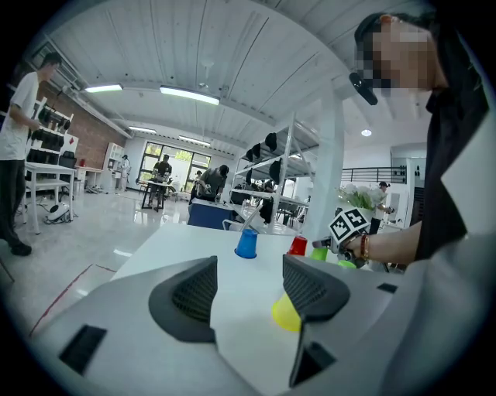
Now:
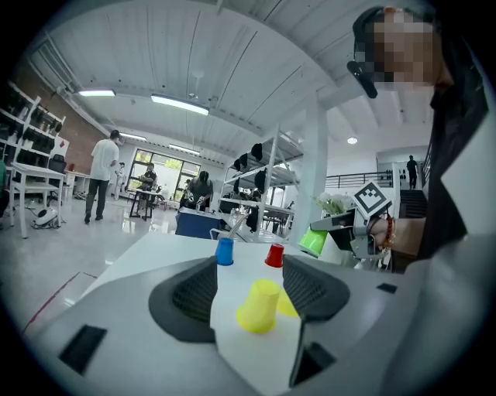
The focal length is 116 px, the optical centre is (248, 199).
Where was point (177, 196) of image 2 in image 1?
[188, 188]
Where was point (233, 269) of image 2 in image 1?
[258, 262]
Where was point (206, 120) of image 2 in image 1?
[217, 110]
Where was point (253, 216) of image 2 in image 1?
[267, 208]
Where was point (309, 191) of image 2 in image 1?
[325, 183]
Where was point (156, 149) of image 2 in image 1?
[166, 141]
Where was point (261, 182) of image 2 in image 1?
[276, 172]
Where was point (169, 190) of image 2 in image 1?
[180, 182]
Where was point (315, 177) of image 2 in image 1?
[331, 169]
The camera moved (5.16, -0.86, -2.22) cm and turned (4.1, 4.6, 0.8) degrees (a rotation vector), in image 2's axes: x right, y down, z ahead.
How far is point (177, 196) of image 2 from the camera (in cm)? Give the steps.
Same point in image 1: (188, 188)
Lens distortion: too large to triangulate
Depth ≈ 419.1 cm
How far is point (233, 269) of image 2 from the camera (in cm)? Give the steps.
Same point in image 1: (258, 262)
Lens distortion: too large to triangulate
Depth ≈ 32.8 cm
